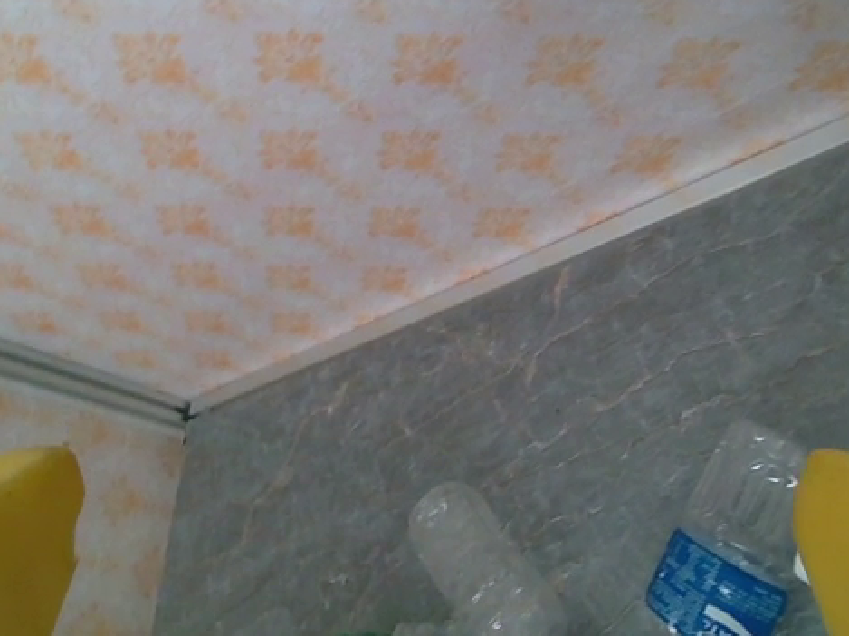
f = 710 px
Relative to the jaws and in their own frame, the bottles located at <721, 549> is 153 mm right, 256 mm down and 194 mm forward.
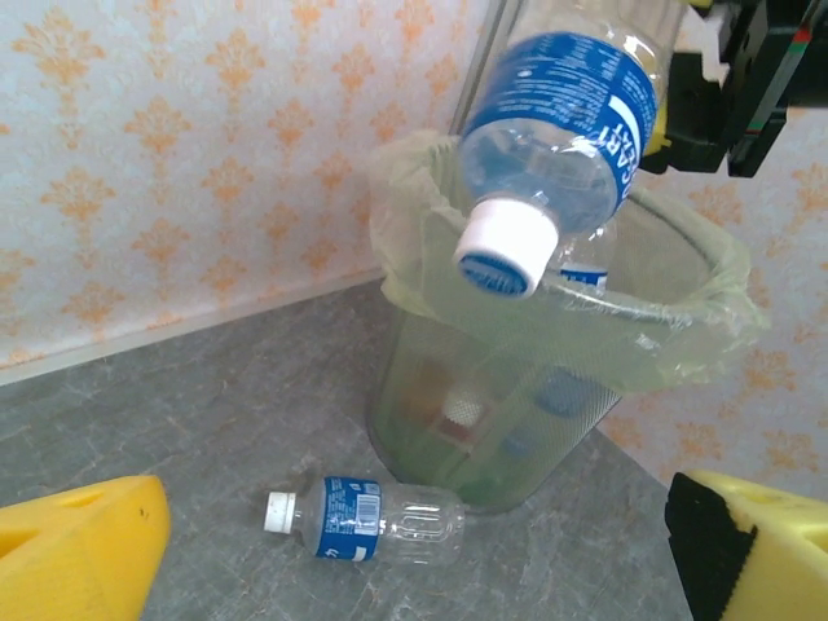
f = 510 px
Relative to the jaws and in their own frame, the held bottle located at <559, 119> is 46 mm right, 57 mm up and 104 mm forward.
